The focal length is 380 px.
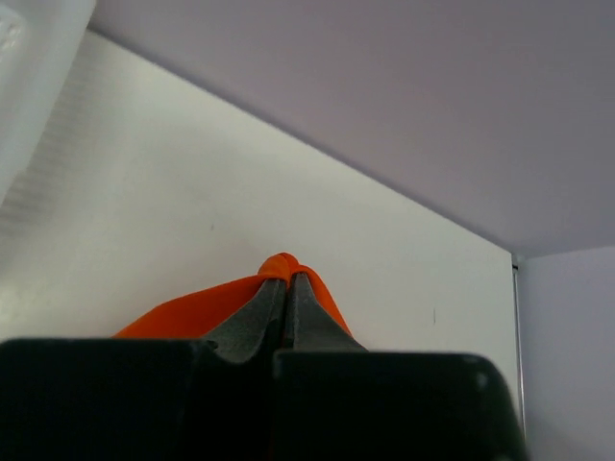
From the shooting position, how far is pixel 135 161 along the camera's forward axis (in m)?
0.35

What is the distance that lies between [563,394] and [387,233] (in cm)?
47.4

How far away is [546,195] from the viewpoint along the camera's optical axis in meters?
0.53

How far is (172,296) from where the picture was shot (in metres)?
0.35

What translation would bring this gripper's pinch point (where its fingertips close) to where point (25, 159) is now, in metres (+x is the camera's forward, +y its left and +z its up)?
(0.071, 0.160, 0.061)

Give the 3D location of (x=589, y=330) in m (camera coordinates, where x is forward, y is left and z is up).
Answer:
(0.673, -0.513, -0.177)

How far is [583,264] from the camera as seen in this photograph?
2.335 ft

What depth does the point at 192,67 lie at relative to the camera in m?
0.40

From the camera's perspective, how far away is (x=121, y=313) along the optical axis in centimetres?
31.9

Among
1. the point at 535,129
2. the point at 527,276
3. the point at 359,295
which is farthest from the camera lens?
the point at 527,276

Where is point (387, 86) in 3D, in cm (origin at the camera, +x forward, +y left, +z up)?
(38.2, -8.3, 14.9)

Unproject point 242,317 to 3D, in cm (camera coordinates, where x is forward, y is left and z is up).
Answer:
(9.5, 1.6, -2.1)

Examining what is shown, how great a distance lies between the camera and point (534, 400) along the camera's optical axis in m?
0.71

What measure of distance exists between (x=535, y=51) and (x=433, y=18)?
0.309ft

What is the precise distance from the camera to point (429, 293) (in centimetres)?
56.8

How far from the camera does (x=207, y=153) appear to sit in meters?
0.40

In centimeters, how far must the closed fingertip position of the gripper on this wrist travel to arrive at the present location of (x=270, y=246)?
27.3

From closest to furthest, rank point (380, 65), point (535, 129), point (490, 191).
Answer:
point (380, 65) < point (535, 129) < point (490, 191)

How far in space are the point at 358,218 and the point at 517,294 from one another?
43.9 centimetres

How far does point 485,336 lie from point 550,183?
277 mm

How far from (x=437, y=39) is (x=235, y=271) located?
28.5 cm

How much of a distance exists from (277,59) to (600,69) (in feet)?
0.95

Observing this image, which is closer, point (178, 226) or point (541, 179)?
point (178, 226)

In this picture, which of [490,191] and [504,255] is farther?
[504,255]

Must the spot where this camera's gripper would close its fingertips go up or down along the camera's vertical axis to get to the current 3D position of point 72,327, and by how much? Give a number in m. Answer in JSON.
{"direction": "down", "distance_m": 0.057}

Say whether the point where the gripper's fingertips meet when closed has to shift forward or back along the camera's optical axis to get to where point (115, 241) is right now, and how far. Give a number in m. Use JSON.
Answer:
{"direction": "forward", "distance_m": 0.179}
